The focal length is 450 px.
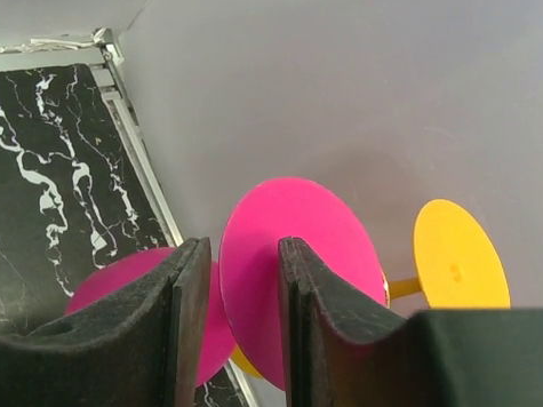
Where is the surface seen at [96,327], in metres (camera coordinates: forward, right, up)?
(0.071, -0.028, -0.020)

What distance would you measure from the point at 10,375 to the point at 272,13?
0.383 metres

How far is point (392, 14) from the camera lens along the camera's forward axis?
0.301 meters

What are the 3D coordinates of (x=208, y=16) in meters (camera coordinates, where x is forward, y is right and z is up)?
(0.437, -0.062, 0.184)

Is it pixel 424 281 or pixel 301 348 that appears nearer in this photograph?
pixel 301 348

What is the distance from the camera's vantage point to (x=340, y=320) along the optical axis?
0.077 metres

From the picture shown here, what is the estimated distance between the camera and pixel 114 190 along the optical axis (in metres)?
0.481

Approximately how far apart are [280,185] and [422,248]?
83 mm

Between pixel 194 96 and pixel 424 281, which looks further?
pixel 194 96

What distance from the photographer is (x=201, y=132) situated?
484 mm

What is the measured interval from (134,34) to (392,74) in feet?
1.184

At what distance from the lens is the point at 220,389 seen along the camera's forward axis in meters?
0.491

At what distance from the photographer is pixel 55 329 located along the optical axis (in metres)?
0.072

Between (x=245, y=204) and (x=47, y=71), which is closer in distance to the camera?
(x=245, y=204)

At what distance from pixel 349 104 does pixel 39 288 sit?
0.319 metres

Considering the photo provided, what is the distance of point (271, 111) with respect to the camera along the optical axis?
15.89 inches

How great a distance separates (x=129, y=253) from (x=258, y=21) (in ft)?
0.872

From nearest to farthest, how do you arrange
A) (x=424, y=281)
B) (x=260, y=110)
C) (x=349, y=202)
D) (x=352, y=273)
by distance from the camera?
(x=352, y=273) < (x=424, y=281) < (x=349, y=202) < (x=260, y=110)

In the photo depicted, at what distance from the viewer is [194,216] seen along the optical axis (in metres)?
0.527

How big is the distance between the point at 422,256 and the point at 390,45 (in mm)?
169

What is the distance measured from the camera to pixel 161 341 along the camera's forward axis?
83 mm

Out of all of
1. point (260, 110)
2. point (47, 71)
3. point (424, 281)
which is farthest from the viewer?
point (47, 71)

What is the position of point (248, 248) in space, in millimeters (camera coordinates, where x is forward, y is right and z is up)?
(143, -7, -14)
